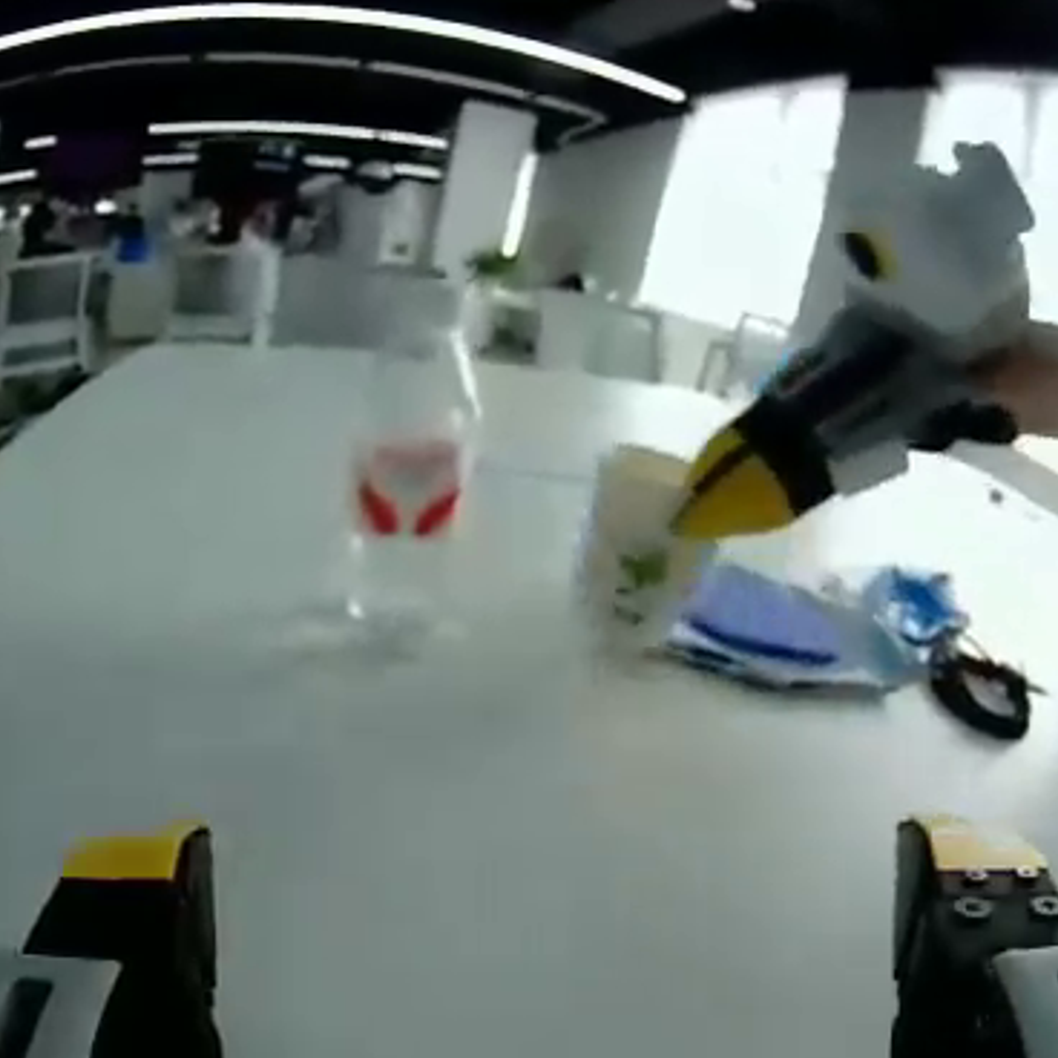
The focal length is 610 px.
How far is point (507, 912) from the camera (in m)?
0.185
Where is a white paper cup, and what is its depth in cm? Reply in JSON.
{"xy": [639, 570], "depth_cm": 26.2}
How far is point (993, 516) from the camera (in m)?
1.012
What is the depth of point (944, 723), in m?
0.330
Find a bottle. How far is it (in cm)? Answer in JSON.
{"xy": [415, 441], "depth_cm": 25.0}
